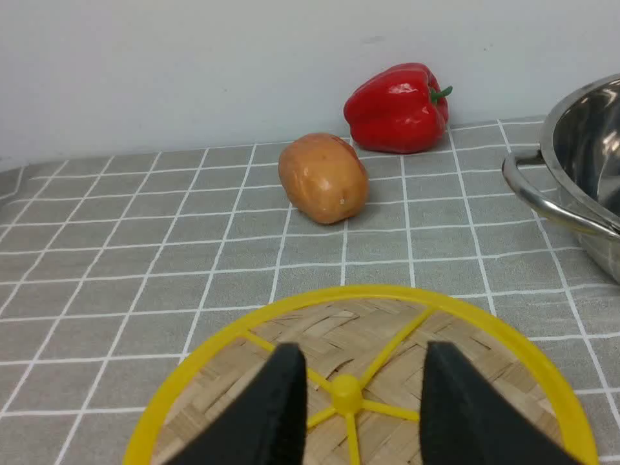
From the potato @ 323,177 to the red pepper @ 398,108 it is 11.6 centimetres.
The camera is separated from the red pepper @ 398,108 by 48.9 centimetres.
From the viewpoint of this photo, point 131,410 is 32.4 centimetres away.
Looking through the camera, the potato @ 323,177 is about 41.8 centimetres away.
The grey tablecloth @ 97,258 appears at a camera distance of 45.5 centimetres.
